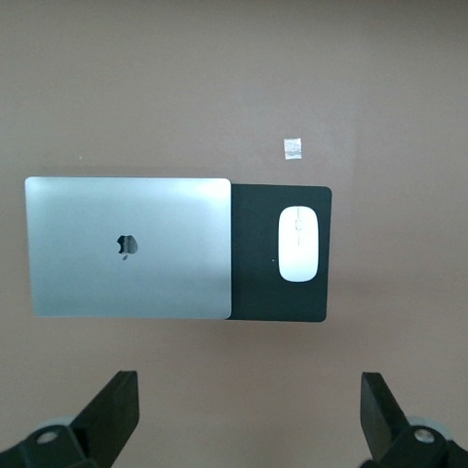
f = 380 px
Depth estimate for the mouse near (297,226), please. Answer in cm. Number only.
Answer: 57
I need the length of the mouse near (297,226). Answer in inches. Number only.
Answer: 4
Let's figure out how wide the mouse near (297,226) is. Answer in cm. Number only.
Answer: 6
